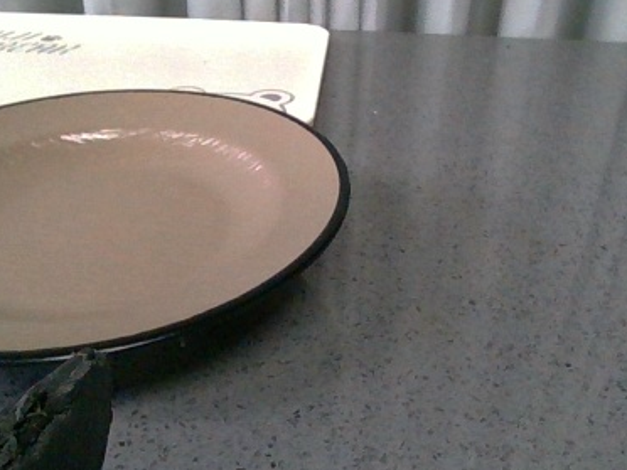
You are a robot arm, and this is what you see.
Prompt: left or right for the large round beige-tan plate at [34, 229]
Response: left

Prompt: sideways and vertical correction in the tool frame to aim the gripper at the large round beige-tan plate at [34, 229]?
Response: left 13.9 cm; down 9.1 cm

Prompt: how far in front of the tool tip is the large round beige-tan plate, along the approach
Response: approx. 19.2 cm

